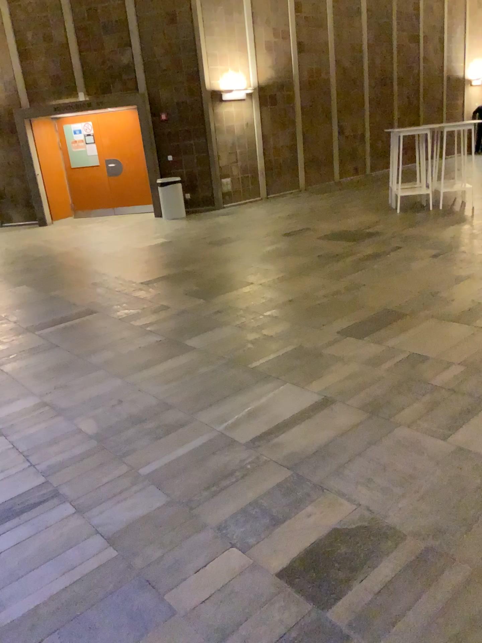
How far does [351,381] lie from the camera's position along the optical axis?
2973 millimetres

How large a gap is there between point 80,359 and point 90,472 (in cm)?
144

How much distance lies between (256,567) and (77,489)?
3.00 feet

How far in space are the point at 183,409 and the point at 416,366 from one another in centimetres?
135

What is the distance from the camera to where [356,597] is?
162 cm

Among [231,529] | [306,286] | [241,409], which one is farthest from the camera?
[306,286]

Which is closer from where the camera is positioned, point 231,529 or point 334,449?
point 231,529

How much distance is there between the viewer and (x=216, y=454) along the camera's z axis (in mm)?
2436

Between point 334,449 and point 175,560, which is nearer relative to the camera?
point 175,560

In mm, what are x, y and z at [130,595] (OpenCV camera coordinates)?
(-350, 899, 1707)

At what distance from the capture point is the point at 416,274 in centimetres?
471

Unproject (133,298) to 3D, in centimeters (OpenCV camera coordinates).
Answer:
(-99, -14, 495)

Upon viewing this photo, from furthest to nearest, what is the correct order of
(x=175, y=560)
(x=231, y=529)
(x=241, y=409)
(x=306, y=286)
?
1. (x=306, y=286)
2. (x=241, y=409)
3. (x=231, y=529)
4. (x=175, y=560)

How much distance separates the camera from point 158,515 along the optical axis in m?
2.08

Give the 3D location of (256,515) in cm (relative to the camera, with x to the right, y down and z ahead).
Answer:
(6, 76, 202)

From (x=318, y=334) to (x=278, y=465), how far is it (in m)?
1.52

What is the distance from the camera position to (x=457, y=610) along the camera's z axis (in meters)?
1.55

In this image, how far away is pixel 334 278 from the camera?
4848 mm

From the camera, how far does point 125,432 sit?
2.70m

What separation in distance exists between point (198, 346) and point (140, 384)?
0.61 meters

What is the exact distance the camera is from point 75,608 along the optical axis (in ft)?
5.54

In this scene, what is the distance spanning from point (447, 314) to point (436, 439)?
1649 millimetres
